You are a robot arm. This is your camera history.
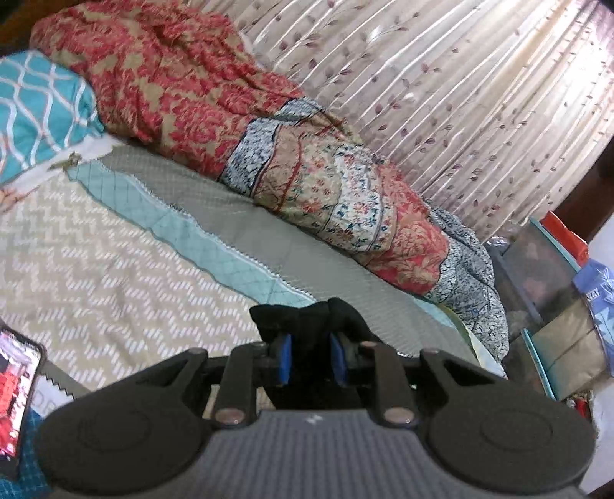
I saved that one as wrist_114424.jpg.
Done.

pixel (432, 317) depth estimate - 769mm
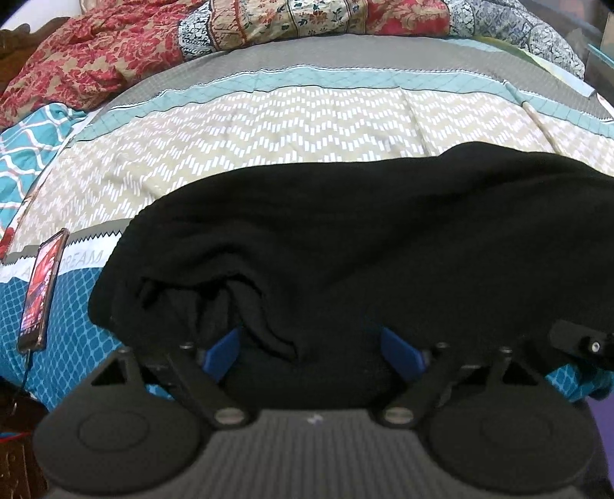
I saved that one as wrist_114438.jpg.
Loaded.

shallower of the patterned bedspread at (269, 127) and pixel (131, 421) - pixel (131, 421)
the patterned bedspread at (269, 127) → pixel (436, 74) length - 305mm
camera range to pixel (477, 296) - 164mm
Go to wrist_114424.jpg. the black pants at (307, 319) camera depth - 145mm
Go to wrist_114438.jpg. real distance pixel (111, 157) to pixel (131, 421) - 402mm
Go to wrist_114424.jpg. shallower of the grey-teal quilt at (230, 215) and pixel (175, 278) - pixel (175, 278)
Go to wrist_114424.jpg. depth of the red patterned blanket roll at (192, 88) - 552mm
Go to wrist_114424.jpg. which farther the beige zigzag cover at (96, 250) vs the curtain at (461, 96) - the curtain
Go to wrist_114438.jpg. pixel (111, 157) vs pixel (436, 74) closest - pixel (111, 157)
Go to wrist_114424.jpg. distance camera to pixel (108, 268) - 297mm
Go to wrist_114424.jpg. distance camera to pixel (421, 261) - 724mm
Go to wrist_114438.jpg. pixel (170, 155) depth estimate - 286mm
